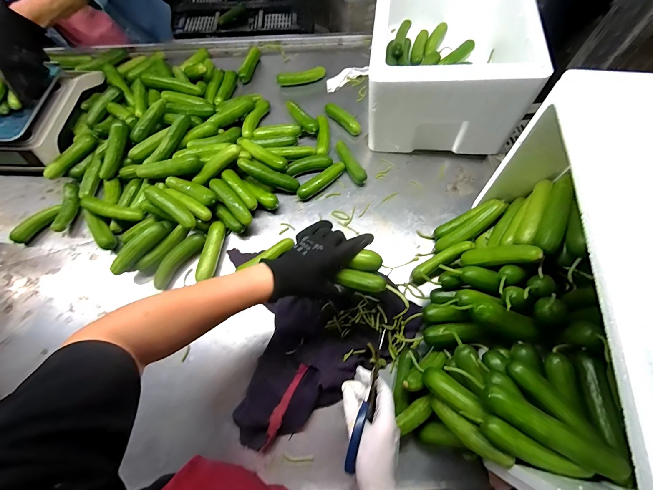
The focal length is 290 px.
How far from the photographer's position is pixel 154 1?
0.879 m

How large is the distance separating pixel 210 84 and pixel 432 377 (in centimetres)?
83.0

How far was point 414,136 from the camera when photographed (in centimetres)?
61.7

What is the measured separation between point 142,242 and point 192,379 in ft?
0.866

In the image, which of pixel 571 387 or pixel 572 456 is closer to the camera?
pixel 572 456

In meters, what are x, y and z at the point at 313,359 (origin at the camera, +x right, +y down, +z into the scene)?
(-0.021, 0.190, 0.478)

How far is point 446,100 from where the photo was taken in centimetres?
52.8

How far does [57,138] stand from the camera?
0.658 metres

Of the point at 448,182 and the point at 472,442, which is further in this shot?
the point at 448,182

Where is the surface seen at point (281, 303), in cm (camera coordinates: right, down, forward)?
(-8.0, 10.5, 52.0)

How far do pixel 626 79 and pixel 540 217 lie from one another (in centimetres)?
17.9

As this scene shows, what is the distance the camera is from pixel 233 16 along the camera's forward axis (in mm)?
1259

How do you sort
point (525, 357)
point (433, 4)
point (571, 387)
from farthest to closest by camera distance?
1. point (433, 4)
2. point (525, 357)
3. point (571, 387)

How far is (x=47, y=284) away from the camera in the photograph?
1.914 ft

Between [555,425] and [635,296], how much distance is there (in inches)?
6.97

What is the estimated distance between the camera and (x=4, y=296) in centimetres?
58.2

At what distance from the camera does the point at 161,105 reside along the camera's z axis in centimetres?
65.9

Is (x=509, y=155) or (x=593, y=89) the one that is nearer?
(x=593, y=89)

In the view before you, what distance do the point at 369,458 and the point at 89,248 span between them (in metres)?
0.659

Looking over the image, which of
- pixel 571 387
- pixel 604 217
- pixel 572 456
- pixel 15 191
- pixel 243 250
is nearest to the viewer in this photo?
pixel 604 217

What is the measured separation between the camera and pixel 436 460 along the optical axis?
1.445 ft

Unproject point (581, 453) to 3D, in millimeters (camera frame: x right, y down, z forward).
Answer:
(268, 219, 303)

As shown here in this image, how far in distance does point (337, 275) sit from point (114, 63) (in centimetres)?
93.3
